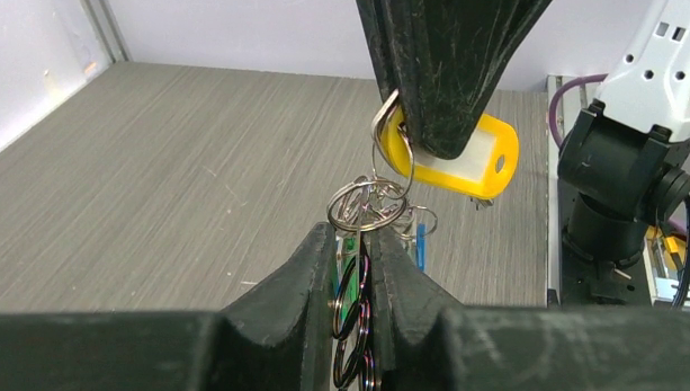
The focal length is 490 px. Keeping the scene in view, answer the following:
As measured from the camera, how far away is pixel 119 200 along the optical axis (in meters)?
0.571

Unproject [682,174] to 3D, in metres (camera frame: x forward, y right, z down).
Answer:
(0.335, 0.239, -0.015)

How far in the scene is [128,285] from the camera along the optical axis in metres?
0.477

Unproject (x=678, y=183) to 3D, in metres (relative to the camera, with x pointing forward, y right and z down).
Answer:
(0.331, 0.233, -0.009)

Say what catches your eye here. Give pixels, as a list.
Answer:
- bunch through small split rings (368, 206)

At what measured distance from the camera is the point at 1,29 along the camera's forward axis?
67.1cm

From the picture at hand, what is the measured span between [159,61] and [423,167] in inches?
32.56

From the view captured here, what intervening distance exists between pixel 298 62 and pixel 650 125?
1.782ft

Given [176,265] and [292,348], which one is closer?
[292,348]

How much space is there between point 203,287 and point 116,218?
0.158 m

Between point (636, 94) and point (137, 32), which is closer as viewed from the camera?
point (636, 94)

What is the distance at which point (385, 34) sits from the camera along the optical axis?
10.3 cm

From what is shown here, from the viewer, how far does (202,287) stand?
1.531 ft

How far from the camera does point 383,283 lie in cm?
9.6

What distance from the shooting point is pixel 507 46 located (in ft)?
0.351

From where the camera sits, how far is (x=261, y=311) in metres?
0.082

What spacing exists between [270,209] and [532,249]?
0.894 feet

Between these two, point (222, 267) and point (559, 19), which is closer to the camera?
point (222, 267)
